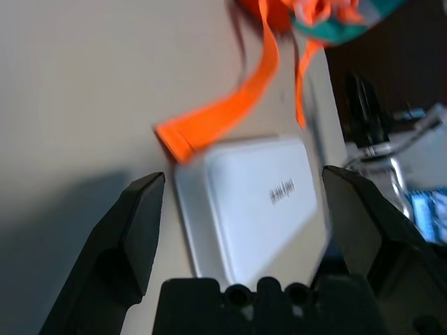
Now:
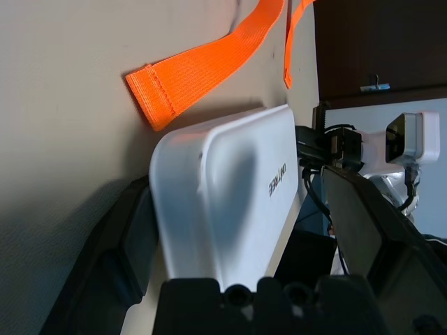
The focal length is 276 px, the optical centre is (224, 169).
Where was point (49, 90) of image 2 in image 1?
[108, 141]
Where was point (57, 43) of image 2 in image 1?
[113, 112]
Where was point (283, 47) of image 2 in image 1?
[293, 90]
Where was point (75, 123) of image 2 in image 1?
[123, 161]
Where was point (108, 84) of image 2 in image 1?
[144, 135]
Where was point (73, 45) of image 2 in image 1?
[122, 112]
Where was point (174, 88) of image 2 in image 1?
[191, 133]
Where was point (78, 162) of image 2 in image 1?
[126, 186]
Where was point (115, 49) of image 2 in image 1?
[148, 112]
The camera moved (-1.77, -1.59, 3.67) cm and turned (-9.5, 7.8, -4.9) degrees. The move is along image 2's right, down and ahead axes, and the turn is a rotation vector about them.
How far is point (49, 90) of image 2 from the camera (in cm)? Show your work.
Match in image 1: (108, 141)
Lens distortion: small
With the camera's turn undone = (108, 141) rotated by (9.5, -7.8, 4.9) degrees = (61, 77)
Shift in y = 77 - 90 = -13 px
Pixels from centre = 77 - 169 = -92 px
Depth = (focal length * move down - pixels from centre * move ahead) / shift = (276 * (-1.59) - (-92) * 3.67) / (-13) = (-438.84 - (-337.64)) / (-13) = -101.2 / (-13) = 7.8 cm
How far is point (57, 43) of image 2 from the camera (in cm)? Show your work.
Match in image 1: (113, 112)
Lens distortion: small
With the camera's turn undone = (113, 112) rotated by (9.5, -7.8, 4.9) degrees = (67, 44)
Shift in x = 67 - 57 = 10 px
Pixels from centre = 67 - 224 = -157 px
Depth = (focal length * move right - pixels from centre * move ahead) / shift = (276 * (-1.77) - (-157) * 3.67) / 10 = (-488.52 - (-576.19)) / 10 = 87.67 / 10 = 8.8 cm
